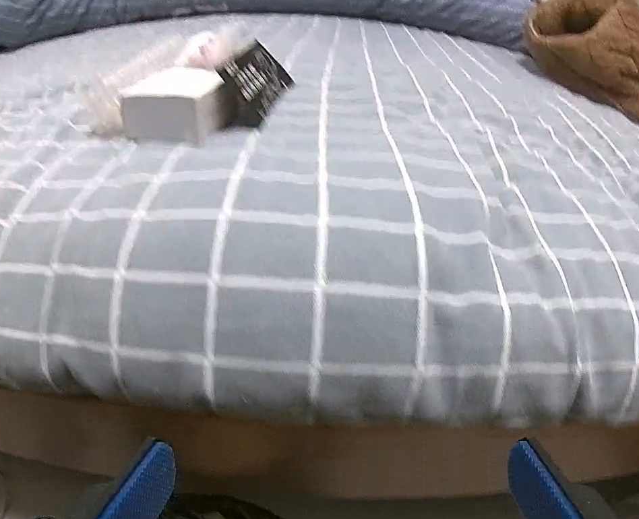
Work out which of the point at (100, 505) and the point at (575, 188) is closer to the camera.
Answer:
Going with the point at (100, 505).
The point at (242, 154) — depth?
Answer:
Depth: 25.9 centimeters.
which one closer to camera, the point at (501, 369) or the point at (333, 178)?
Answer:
The point at (501, 369).
